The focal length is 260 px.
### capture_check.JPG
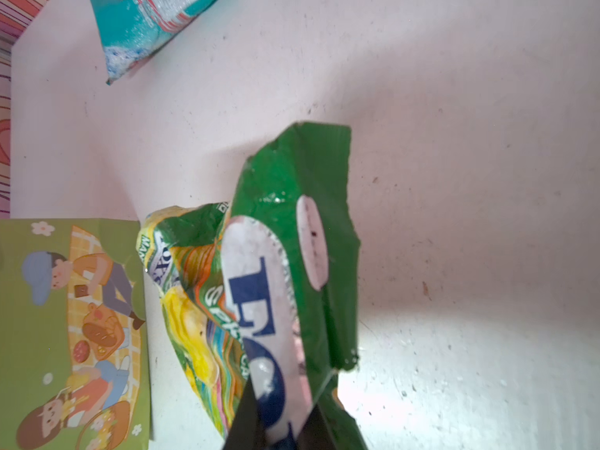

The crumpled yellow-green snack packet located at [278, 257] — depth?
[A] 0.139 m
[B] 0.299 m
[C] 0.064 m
C
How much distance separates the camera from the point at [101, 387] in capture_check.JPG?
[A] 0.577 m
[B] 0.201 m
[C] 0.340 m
B
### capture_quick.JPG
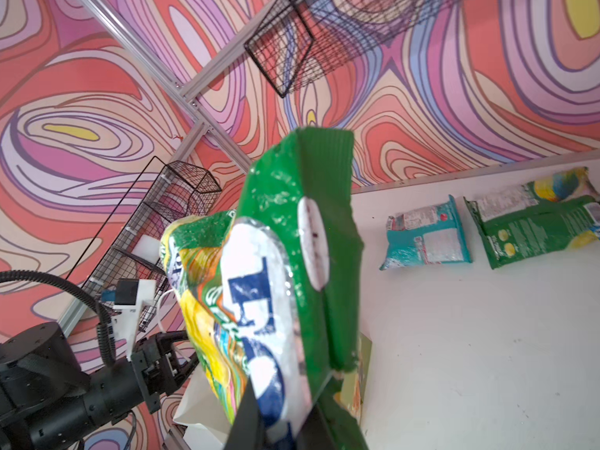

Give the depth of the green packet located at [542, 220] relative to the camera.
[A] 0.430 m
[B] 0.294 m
A
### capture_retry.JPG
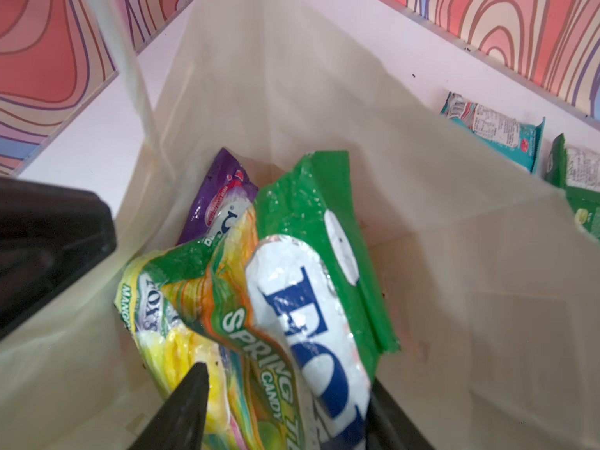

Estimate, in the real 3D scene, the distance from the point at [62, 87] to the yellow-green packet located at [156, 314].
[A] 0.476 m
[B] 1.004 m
A
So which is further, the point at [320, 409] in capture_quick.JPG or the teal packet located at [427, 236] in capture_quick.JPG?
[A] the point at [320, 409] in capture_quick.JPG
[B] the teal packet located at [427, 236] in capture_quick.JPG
B
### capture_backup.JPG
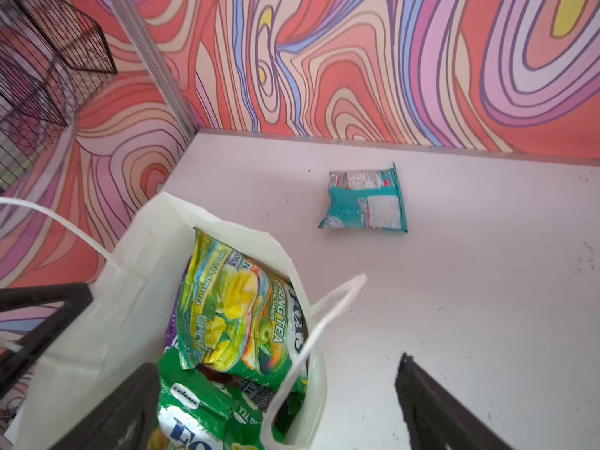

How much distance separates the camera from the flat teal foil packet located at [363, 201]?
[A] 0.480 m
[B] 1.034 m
A
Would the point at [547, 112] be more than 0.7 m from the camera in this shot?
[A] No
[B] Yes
A
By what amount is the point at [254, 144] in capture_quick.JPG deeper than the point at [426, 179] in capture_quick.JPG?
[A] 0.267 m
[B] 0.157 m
B
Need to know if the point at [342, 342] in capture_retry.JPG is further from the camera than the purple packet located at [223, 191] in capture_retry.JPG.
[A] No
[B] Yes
A
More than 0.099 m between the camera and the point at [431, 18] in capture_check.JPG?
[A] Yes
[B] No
A
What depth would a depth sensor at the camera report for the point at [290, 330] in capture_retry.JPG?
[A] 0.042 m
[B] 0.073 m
B
